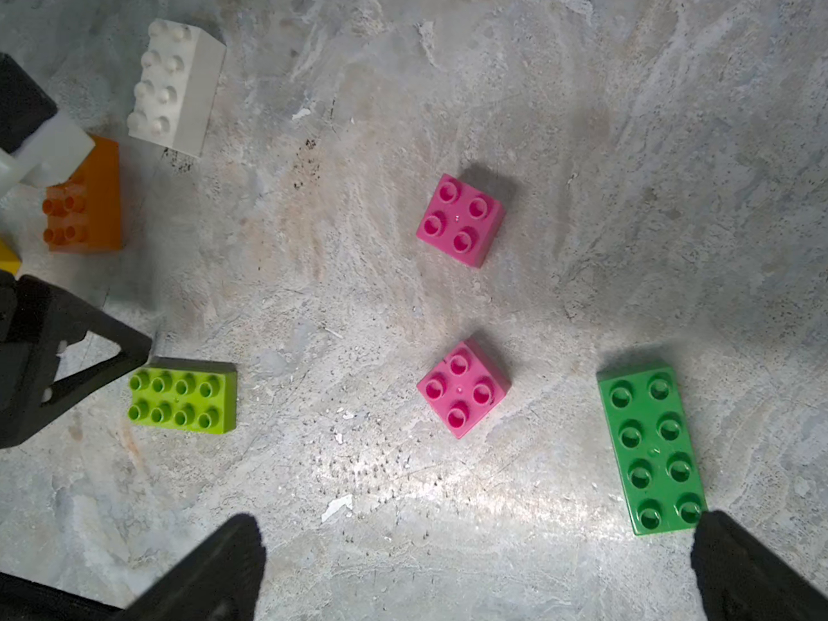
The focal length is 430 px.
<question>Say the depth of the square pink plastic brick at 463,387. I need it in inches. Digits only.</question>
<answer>8.0</answer>
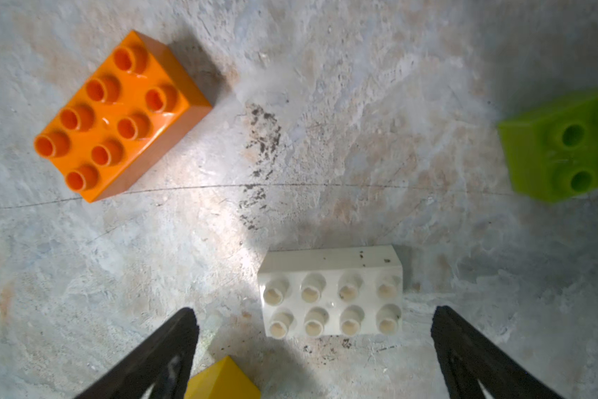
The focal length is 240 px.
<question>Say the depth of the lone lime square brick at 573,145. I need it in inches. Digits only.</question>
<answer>3.3</answer>
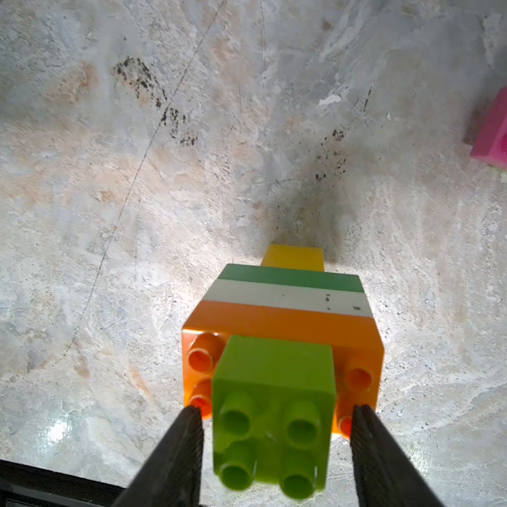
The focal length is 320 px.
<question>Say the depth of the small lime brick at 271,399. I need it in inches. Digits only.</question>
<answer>3.1</answer>
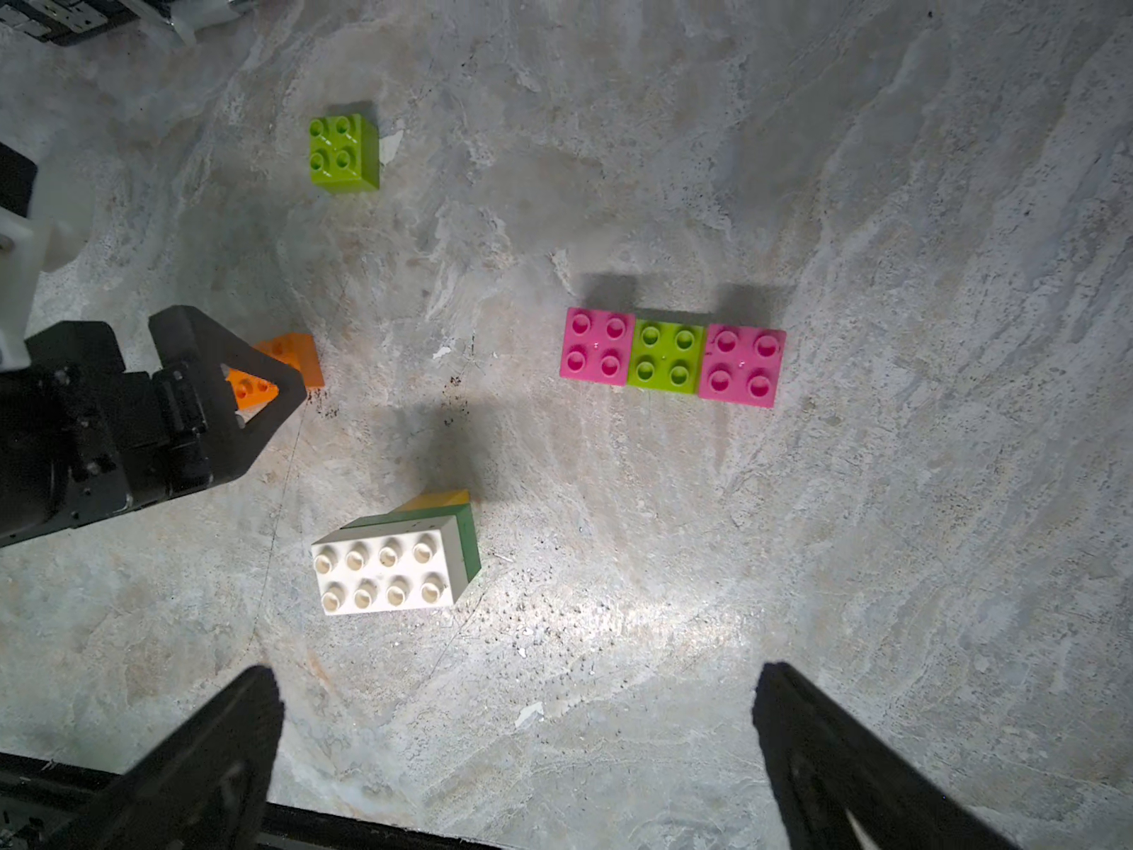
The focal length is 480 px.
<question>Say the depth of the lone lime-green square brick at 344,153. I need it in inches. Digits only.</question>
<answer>10.0</answer>
